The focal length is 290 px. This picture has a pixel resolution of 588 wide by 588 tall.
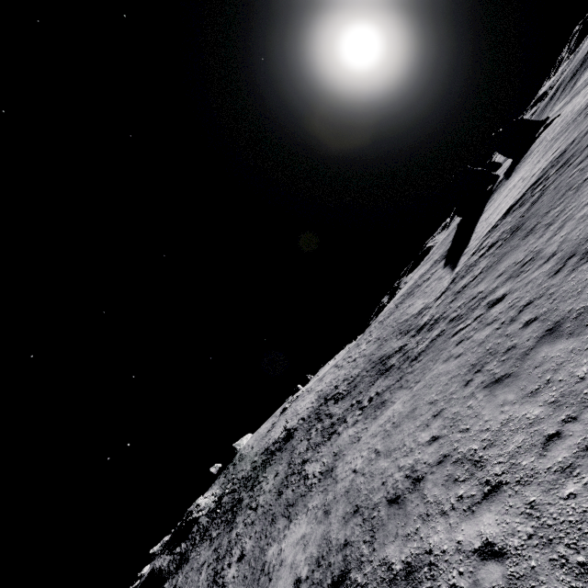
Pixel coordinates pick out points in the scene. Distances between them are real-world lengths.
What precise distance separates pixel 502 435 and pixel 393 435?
5867mm

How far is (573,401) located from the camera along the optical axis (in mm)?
4910

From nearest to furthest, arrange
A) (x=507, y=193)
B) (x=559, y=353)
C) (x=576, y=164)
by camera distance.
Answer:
(x=559, y=353), (x=576, y=164), (x=507, y=193)

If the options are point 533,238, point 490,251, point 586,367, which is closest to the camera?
point 586,367

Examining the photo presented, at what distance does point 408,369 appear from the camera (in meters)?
16.0

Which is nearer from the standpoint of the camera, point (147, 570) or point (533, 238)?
point (533, 238)

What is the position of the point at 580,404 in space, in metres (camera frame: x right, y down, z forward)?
(4.62, 1.79, 4.75)

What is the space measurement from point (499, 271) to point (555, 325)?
7398mm

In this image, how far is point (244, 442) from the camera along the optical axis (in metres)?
66.6

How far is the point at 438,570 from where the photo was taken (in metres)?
4.96

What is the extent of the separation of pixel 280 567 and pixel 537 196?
22323 millimetres

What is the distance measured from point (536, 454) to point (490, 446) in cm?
129

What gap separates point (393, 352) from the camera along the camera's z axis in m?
23.5

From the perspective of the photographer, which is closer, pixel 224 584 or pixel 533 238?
pixel 533 238

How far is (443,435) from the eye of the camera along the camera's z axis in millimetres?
7996

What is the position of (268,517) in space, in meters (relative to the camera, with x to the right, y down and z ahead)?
(-1.77, 15.65, 20.56)

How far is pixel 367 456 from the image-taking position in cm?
1216

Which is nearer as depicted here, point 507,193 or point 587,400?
point 587,400

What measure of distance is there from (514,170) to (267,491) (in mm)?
43078

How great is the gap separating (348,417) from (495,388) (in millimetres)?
15624

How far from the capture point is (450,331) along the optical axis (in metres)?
13.8

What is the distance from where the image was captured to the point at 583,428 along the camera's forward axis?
4.39m

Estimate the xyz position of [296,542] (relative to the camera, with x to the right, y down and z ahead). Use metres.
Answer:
(0.10, 11.22, 13.27)
